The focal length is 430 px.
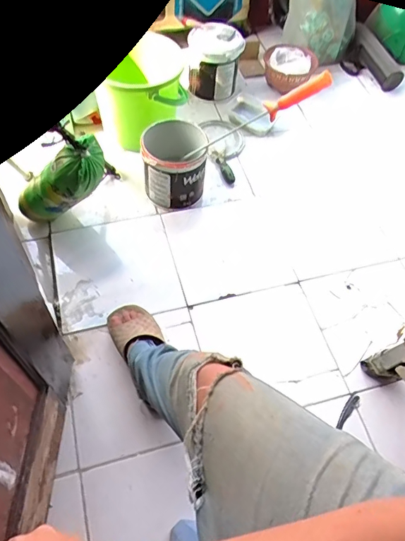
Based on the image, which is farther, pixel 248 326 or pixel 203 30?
pixel 203 30

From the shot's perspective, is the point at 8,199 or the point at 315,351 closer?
the point at 315,351

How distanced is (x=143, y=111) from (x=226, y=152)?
0.32 metres

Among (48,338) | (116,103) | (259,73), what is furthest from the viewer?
(259,73)

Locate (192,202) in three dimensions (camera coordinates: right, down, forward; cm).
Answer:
(-2.9, -20.7, 131.6)

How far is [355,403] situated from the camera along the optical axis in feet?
3.12

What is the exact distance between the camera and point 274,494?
37.6 cm

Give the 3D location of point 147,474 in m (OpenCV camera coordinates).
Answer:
(-0.106, 0.397, 0.841)

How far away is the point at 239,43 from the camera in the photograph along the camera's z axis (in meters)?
1.52

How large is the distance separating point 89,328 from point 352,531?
2.797ft

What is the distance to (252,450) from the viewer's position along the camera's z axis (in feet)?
1.36

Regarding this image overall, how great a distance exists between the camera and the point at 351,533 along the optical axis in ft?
0.85

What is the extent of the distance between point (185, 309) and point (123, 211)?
1.420ft

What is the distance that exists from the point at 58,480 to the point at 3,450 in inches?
11.17

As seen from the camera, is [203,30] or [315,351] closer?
[315,351]

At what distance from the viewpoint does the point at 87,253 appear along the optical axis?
1156mm

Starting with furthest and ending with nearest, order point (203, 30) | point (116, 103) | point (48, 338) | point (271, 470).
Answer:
1. point (203, 30)
2. point (116, 103)
3. point (48, 338)
4. point (271, 470)

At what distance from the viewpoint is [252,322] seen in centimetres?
104.7

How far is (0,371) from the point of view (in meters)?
0.58

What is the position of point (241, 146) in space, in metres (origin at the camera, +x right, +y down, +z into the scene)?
(0.134, -0.423, 1.480)

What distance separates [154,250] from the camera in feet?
3.95

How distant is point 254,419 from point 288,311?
0.65m

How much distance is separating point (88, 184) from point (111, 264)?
227 millimetres
